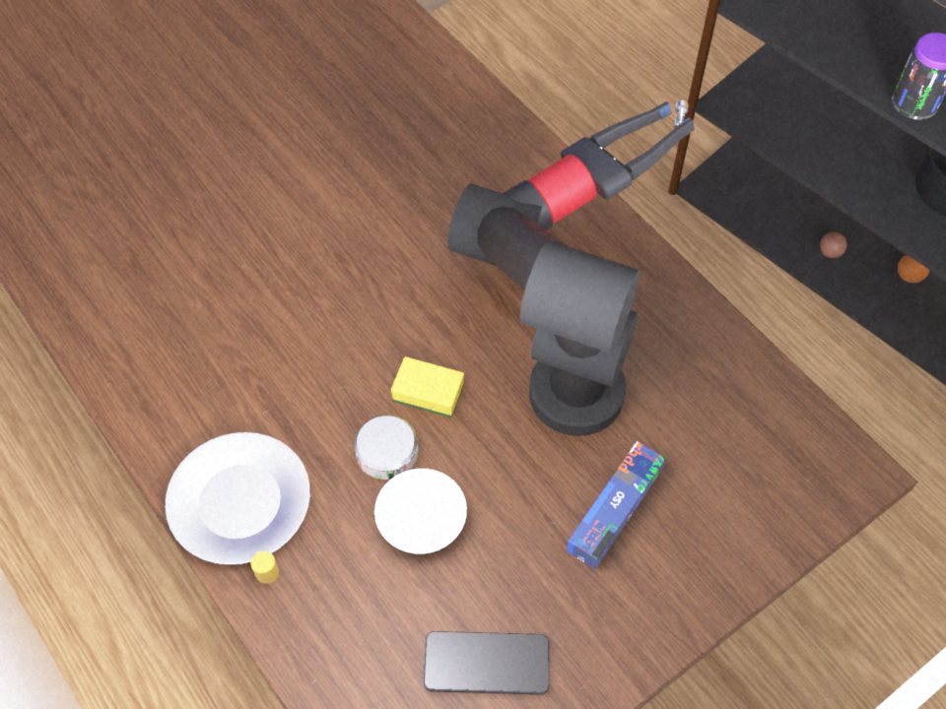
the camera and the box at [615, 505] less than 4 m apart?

yes

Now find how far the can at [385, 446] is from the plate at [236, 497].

0.21 m

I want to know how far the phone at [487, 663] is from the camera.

1.47 m

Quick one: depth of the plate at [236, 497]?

1.59 m

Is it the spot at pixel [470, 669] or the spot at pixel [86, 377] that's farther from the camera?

the spot at pixel [86, 377]

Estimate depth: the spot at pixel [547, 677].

1.46 m

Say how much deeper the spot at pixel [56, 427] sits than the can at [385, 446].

0.83 m

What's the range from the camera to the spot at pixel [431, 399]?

1.63 m

